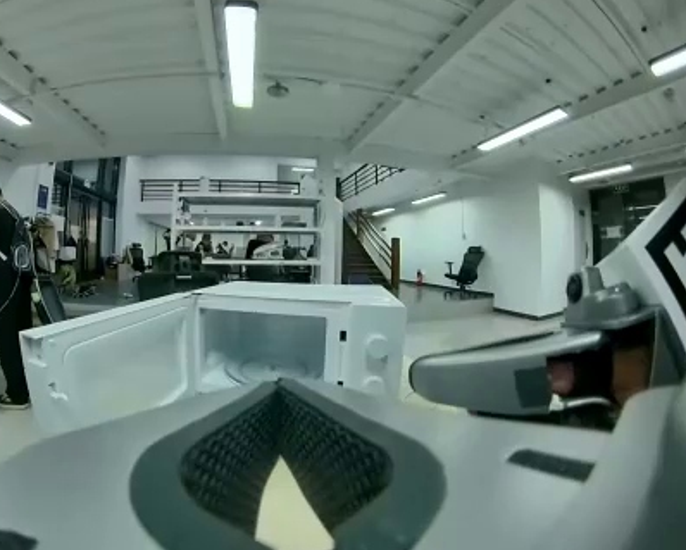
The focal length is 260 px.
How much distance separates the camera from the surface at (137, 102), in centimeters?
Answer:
about 196.8 cm
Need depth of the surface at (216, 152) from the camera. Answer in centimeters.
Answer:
about 325.1 cm
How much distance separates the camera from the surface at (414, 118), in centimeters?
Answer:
about 315.7 cm
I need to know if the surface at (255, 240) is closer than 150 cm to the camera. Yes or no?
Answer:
no
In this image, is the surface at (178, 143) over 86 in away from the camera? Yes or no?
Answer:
yes
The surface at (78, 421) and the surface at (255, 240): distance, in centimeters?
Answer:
about 356.2 cm
